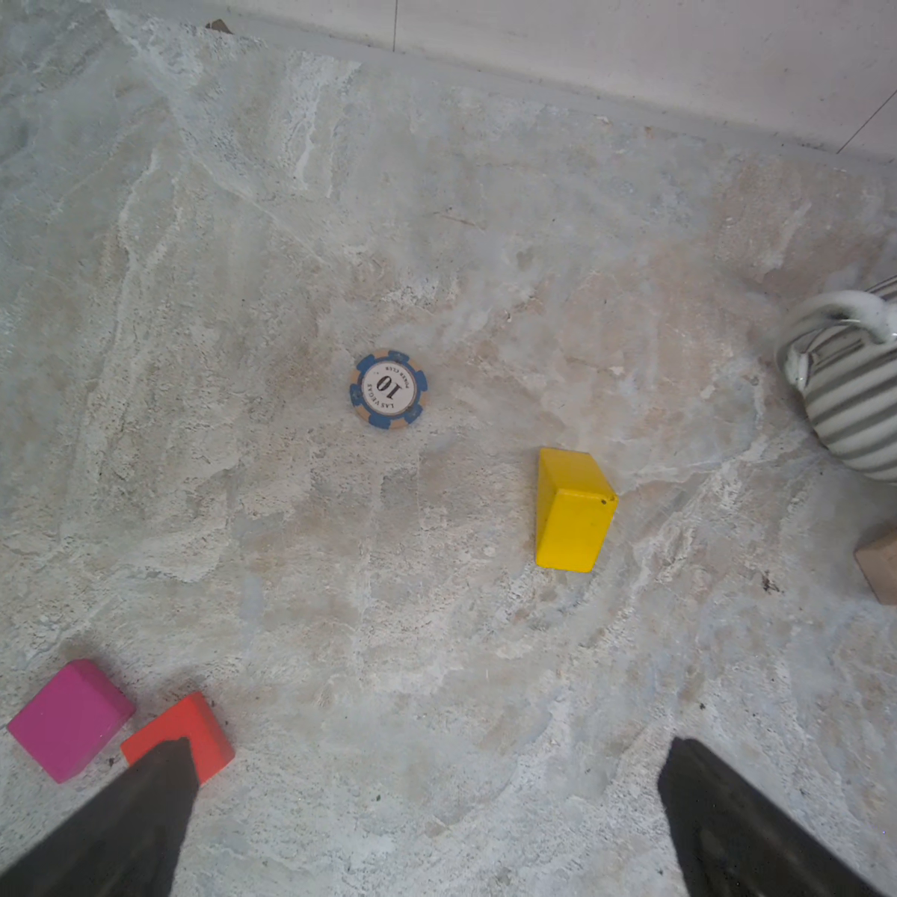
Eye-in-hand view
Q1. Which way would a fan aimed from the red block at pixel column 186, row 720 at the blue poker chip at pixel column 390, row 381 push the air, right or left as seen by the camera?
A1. right

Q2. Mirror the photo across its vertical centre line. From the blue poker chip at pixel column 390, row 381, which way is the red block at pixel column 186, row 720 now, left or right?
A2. right

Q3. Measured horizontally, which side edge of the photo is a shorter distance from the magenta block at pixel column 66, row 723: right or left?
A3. left

